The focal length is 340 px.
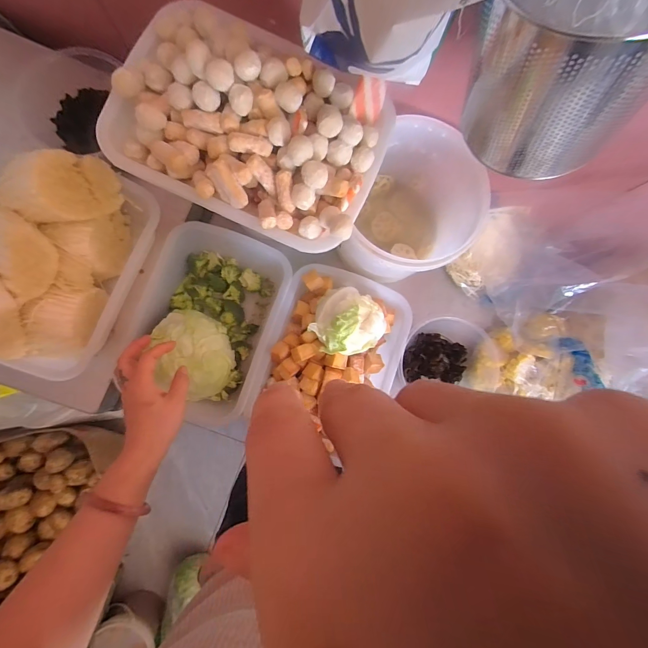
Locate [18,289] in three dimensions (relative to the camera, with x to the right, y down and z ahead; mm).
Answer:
(-376, -43, 417)

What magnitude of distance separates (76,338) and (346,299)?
38.3 centimetres

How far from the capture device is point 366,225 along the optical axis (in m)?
0.634

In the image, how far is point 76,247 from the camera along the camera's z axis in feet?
1.493

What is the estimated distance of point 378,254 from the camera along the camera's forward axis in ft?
1.547

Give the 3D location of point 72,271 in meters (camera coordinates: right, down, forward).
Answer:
(-0.337, -0.070, 0.455)

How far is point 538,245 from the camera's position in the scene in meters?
0.606

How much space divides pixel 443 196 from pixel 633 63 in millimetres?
359

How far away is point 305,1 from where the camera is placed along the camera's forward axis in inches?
11.48

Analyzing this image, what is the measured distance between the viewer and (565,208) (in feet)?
1.831

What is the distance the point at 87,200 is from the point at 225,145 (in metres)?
0.225

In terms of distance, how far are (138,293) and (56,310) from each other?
0.119 metres

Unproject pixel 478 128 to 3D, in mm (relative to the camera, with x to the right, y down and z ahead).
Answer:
(156, -197, 348)

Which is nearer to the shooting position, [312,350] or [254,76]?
[254,76]

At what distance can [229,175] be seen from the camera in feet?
1.128

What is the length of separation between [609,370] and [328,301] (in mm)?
465

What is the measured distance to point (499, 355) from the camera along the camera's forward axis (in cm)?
59.7

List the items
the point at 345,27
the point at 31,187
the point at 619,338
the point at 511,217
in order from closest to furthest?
1. the point at 345,27
2. the point at 31,187
3. the point at 619,338
4. the point at 511,217

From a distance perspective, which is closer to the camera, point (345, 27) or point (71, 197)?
point (345, 27)

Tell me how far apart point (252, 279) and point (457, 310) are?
38.6cm

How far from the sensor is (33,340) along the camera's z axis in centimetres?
45.6

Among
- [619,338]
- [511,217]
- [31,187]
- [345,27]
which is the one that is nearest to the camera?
[345,27]

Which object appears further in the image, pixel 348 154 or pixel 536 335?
pixel 536 335
